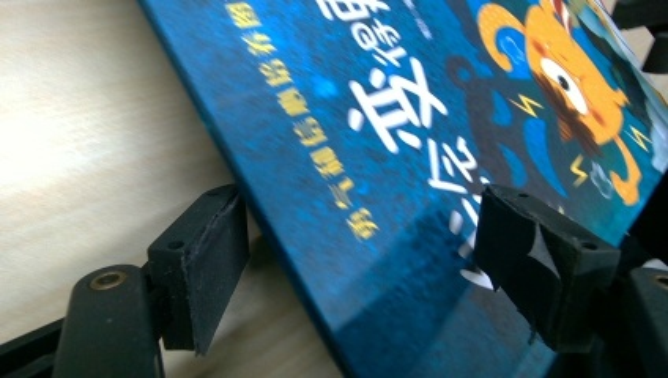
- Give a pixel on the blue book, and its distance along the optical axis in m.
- column 410, row 150, 0.102 metres
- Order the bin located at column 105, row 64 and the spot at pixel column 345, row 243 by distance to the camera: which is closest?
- I don't see any bin in this image.
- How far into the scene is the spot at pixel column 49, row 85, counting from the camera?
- Approximately 0.105 metres.
